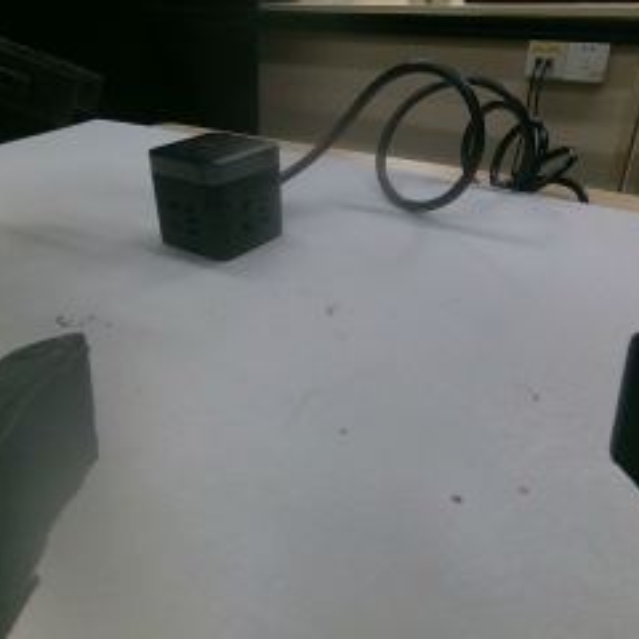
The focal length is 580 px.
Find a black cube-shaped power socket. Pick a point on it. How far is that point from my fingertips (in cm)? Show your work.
Where the fingertips would meet: at (345, 352), depth ≈ 11.2 cm
Black cube-shaped power socket: at (216, 169), depth ≈ 30.9 cm
Ahead = object depth − fingertip depth = 30.9 − 11.2 = 19.7 cm
Right of the fingertips ≈ -5.3 cm
Down from the fingertips ≈ -8.7 cm
Distance = √(ahead² + right² + down²) = √(19.7² + (-5.3)² + (-8.7)²) = 22.2 cm
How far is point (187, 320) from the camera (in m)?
0.279
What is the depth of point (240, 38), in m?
1.361
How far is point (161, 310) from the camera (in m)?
0.290
